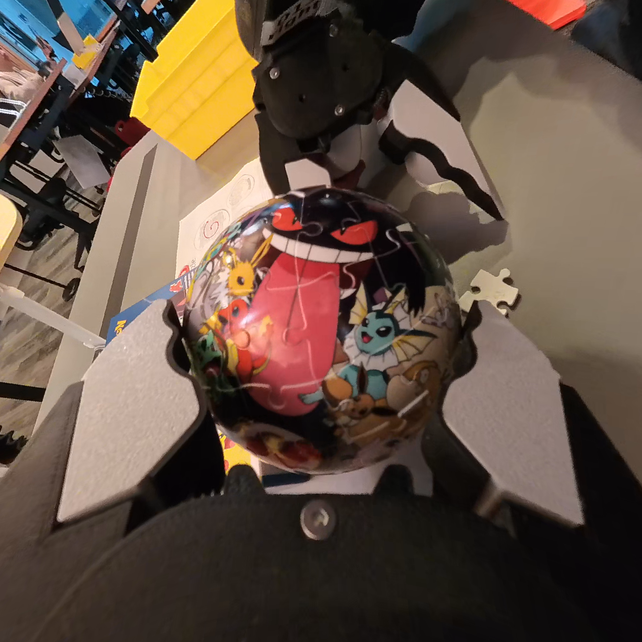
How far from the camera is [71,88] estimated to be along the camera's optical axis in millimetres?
2134

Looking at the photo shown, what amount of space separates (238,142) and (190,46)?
9.93 inches

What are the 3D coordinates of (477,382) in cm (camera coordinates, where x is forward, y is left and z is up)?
(7.9, -4.2, -1.6)

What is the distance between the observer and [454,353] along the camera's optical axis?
108 mm

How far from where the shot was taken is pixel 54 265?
3.391m

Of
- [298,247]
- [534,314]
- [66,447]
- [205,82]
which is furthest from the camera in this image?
[205,82]

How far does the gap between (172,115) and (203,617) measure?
0.562 meters

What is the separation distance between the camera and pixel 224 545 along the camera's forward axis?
0.154 feet

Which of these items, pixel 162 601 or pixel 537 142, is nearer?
pixel 162 601

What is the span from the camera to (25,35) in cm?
481.2

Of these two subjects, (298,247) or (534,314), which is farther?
(534,314)

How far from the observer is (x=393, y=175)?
0.254 m

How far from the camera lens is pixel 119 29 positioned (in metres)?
2.956

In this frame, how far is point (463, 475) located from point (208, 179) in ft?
1.649

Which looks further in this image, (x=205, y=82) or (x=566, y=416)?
(x=205, y=82)

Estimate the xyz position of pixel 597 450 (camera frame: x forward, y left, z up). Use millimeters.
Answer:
(64, -59, -27)

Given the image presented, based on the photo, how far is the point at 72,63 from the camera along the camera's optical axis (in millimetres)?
2427

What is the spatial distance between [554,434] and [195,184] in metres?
0.535

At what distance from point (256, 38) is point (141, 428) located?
19.3cm

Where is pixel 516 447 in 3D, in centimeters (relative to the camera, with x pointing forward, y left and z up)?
(6.4, -4.2, -2.7)

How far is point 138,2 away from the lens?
344.5 centimetres

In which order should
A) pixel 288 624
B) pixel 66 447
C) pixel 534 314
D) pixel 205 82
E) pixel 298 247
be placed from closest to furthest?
pixel 288 624, pixel 66 447, pixel 298 247, pixel 534 314, pixel 205 82

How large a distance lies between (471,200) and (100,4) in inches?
255.80
